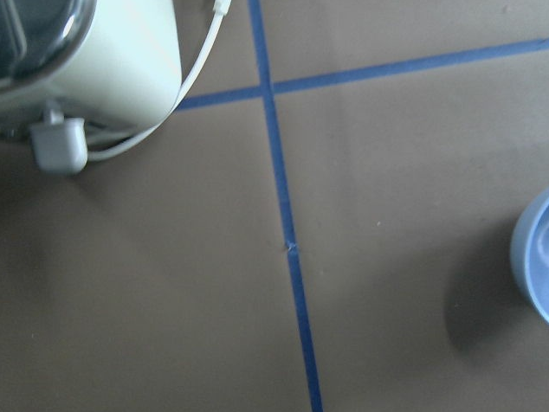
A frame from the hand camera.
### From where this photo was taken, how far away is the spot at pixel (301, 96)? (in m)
0.337

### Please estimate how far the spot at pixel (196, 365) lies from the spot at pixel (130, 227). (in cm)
13.3

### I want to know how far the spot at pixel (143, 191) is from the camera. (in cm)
34.2

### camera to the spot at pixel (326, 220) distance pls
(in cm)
34.3

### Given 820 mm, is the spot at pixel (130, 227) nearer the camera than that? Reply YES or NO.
YES

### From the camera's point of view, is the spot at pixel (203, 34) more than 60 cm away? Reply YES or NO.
NO

